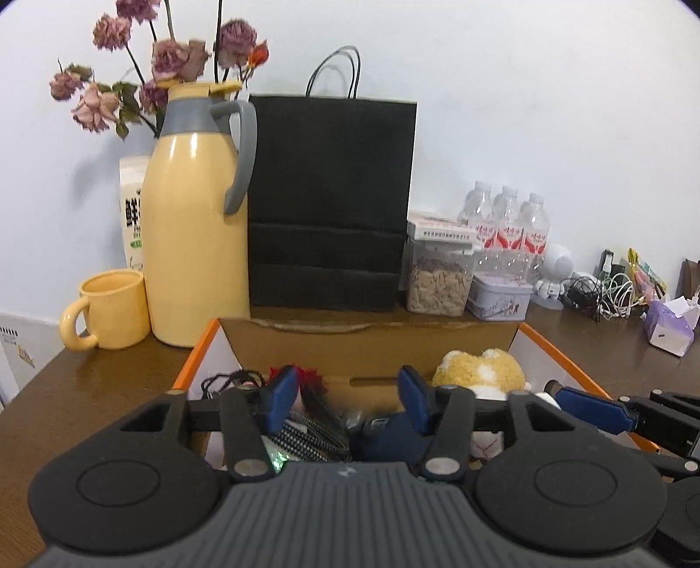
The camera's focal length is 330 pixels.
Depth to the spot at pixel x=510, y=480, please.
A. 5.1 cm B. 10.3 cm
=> A
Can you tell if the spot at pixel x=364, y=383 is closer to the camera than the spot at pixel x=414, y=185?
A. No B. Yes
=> B
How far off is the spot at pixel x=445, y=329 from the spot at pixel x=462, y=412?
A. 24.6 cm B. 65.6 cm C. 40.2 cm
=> A
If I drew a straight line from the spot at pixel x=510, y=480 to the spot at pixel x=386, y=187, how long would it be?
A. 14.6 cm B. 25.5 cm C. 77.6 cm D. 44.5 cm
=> D
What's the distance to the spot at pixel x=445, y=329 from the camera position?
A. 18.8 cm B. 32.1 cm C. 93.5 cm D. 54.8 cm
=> B
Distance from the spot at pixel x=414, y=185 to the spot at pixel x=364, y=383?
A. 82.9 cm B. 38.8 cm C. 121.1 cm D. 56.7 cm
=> B
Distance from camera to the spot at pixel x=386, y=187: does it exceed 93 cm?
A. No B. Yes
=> A
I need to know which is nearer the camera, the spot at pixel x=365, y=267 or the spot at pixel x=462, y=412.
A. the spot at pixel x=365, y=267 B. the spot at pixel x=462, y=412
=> B
